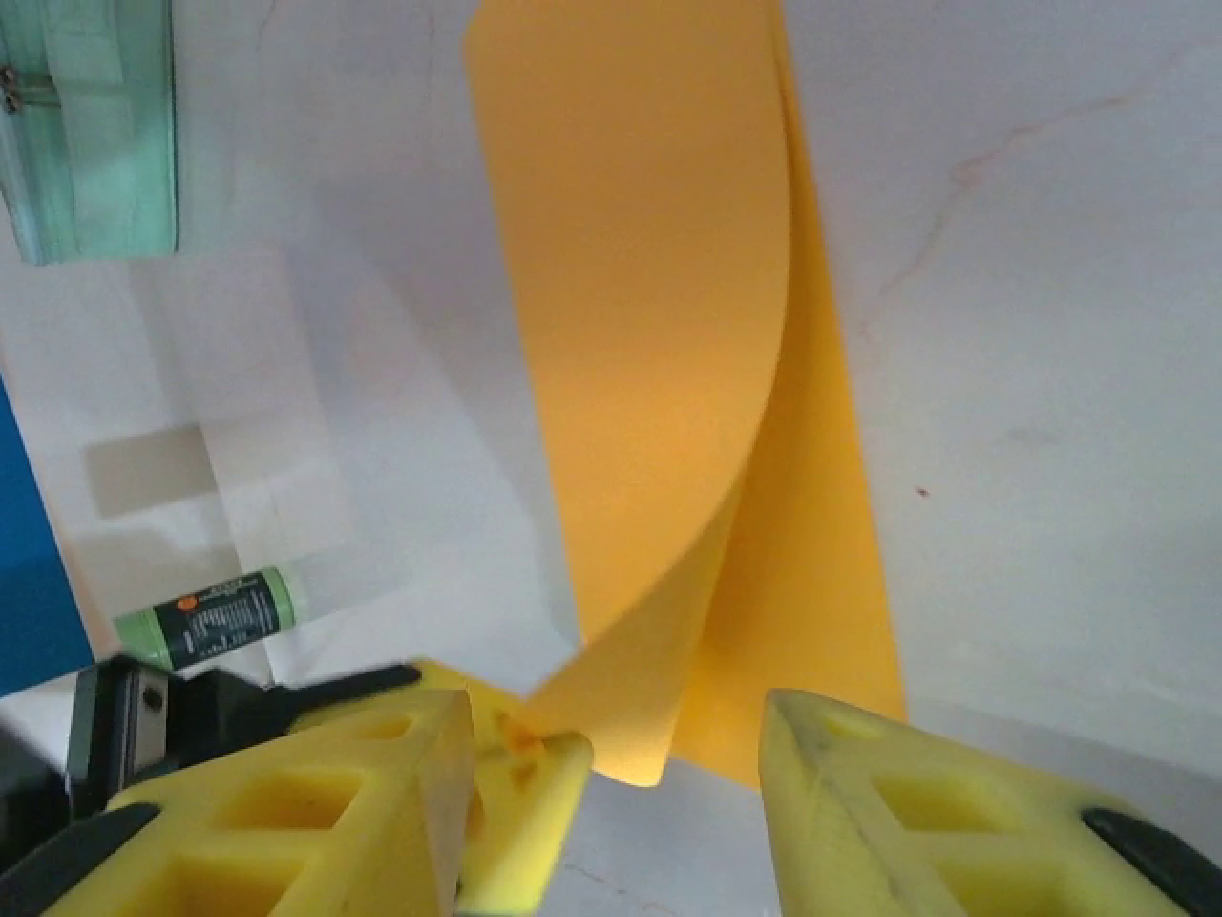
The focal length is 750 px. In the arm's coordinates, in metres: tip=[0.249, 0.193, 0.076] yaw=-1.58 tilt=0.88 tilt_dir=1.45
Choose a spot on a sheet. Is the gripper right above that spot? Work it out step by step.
Sheet: at (650, 344)
Going straight down, the gripper lands at: (905, 561)
Offset right in the picture ≈ -0.067 m
Offset up in the picture ≈ 0.027 m
Picture right, in the arm's axes = (cos(yaw), sin(yaw)) = (cos(-1.58), sin(-1.58)) = (-0.009, -1.000)
Picture up, in the arm's axes = (-sin(yaw), cos(yaw)) = (1.000, -0.009)
Move = offset right × picture right + offset up × picture up = -0.067 × (-0.009, -1.000) + 0.027 × (1.000, -0.009) = (0.028, 0.067) m
New position = tip + move = (0.249, 0.193) + (0.028, 0.067) = (0.277, 0.260) m
Length of the move = √(0.028² + 0.067²) = 0.073 m
Lined up (within 0.02 m)? 0.073 ≥ 0.02, so no
